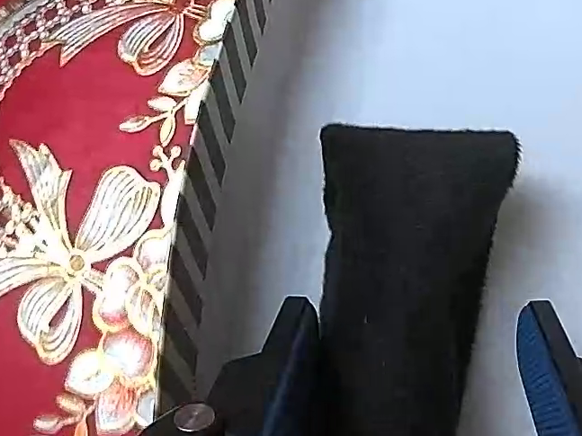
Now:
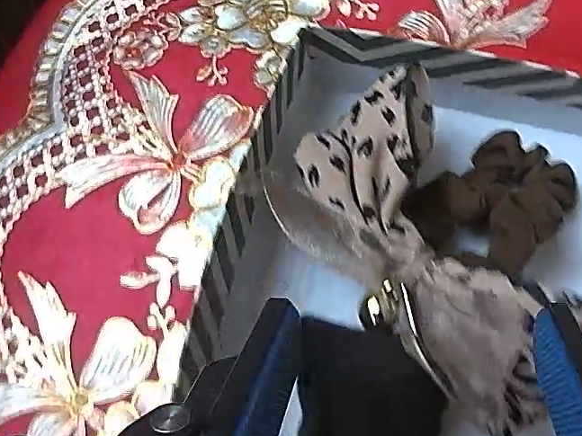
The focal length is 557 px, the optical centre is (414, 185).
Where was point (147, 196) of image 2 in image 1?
[149, 39]
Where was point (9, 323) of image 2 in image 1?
[0, 194]
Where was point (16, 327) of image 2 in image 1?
[7, 197]
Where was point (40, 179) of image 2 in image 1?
[34, 44]
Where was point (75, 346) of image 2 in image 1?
[70, 204]
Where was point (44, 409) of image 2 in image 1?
[37, 280]
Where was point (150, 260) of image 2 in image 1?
[152, 101]
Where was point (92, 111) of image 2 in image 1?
out of view
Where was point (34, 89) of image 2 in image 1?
out of view
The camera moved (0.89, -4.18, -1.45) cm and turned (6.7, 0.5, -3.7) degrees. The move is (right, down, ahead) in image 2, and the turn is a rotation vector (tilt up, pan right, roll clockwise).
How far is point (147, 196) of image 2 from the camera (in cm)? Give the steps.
In image 1: (149, 39)
Lens distortion: too large to triangulate
Depth by eye ≈ 20.1 cm
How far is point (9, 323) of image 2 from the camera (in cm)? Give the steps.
In image 1: (0, 194)
Lens distortion: too large to triangulate
Depth by eye ≈ 16.9 cm
